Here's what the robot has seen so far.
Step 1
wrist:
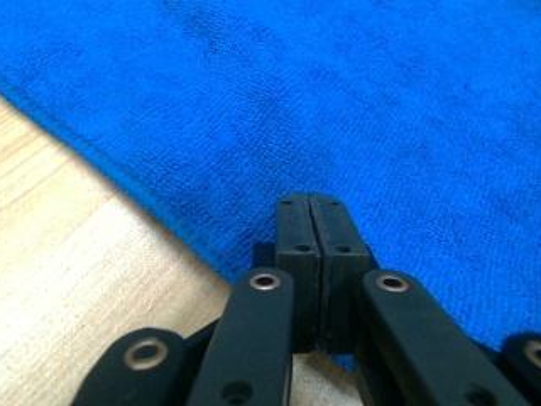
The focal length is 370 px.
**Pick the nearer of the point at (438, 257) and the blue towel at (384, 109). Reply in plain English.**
The closer one is the point at (438, 257).

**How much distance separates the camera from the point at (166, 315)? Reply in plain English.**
It's 12.6cm away.

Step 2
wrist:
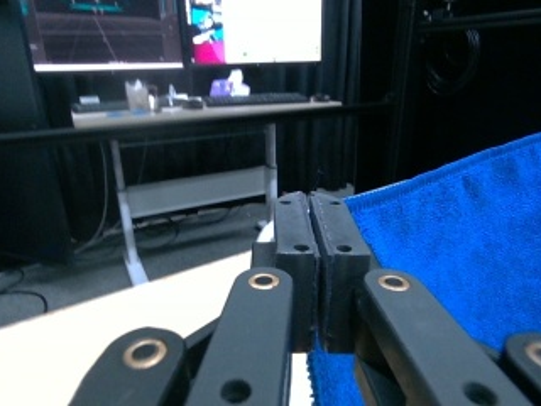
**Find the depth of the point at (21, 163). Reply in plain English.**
It's roughly 135.8cm from the lens.

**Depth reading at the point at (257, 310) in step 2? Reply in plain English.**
Maybe 6.4cm.

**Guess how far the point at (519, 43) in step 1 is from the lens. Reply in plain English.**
About 22.2cm from the camera.

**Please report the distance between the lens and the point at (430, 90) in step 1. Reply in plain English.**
About 19.0cm.

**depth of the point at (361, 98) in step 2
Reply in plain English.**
Looks like 145.2cm.

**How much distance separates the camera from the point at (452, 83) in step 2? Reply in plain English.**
Looks like 137.3cm.

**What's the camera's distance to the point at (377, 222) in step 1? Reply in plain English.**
Around 14.7cm.

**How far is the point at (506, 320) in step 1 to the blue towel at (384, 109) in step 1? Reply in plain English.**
10.5cm or so.

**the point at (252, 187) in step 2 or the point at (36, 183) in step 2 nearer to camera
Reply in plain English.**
Should be the point at (36, 183) in step 2.

